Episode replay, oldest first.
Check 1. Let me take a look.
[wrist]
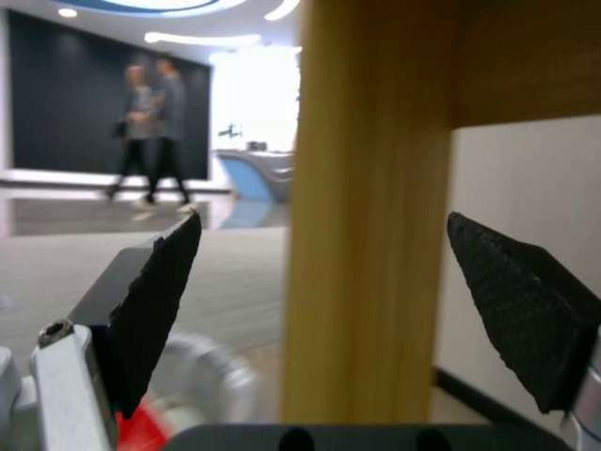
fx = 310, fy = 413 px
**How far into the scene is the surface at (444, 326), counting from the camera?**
approximately 91.6 cm

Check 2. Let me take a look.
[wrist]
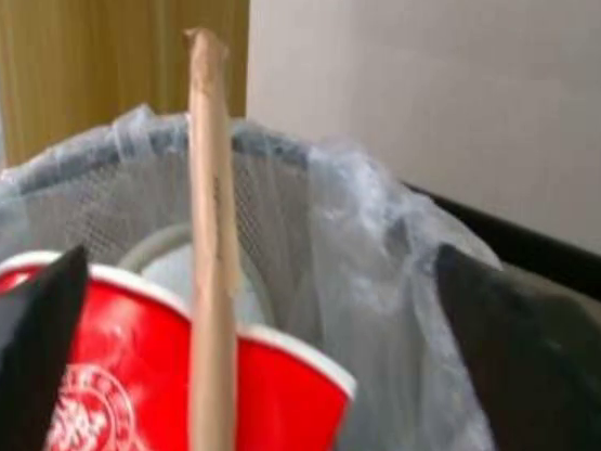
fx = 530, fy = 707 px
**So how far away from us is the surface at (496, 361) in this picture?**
approximately 11.5 cm

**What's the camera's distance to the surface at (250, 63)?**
approximately 121.3 cm

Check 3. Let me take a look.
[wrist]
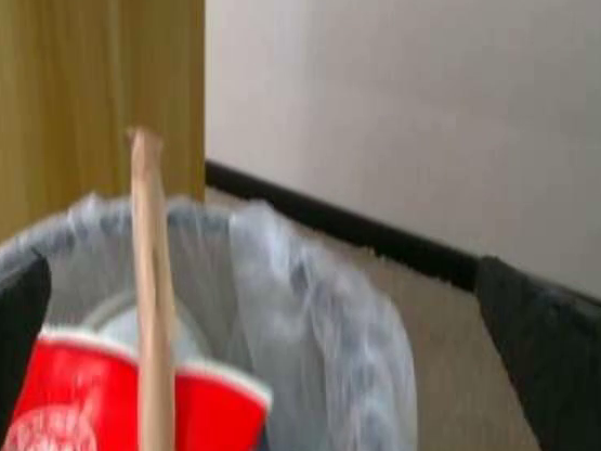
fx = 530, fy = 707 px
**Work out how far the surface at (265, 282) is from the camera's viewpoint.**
approximately 28.1 cm

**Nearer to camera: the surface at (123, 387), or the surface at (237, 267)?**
the surface at (123, 387)

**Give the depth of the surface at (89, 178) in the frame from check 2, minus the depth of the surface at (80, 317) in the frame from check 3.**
-4.7 cm

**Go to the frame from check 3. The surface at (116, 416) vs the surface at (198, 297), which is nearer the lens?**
the surface at (116, 416)

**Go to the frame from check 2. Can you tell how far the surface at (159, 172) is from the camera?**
approximately 26.3 cm

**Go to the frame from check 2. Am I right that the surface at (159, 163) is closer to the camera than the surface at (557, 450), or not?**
no

